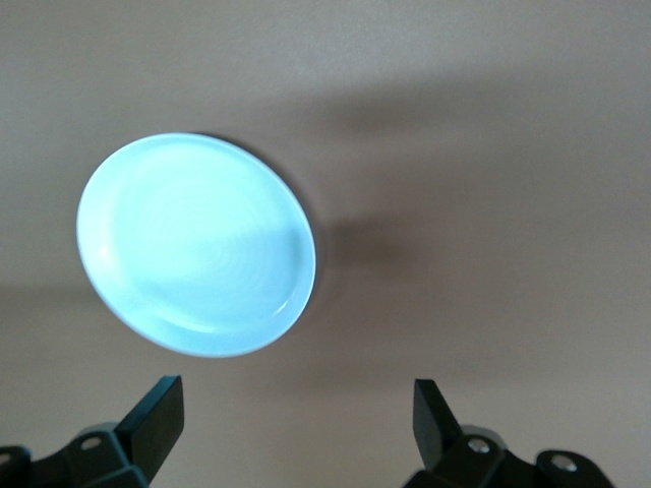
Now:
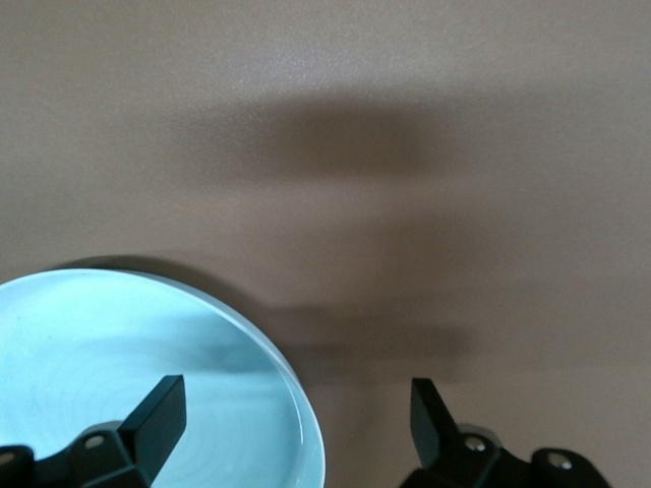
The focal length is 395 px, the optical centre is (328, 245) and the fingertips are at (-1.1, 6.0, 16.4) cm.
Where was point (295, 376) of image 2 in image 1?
[306, 221]
